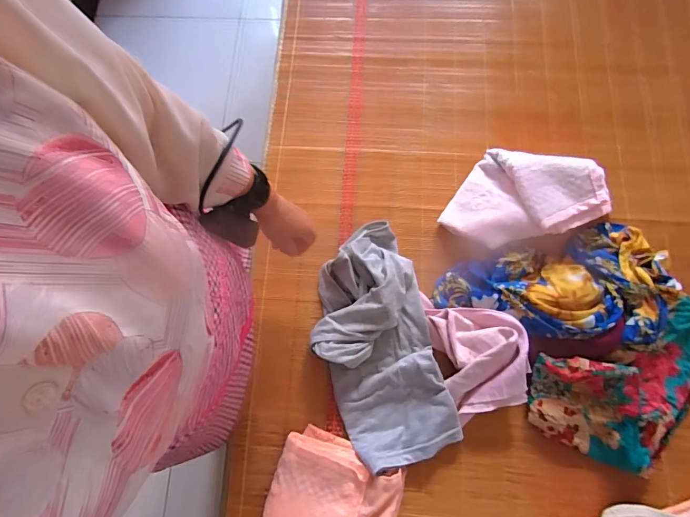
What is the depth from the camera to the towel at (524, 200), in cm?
69.7
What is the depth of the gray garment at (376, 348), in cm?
63.4
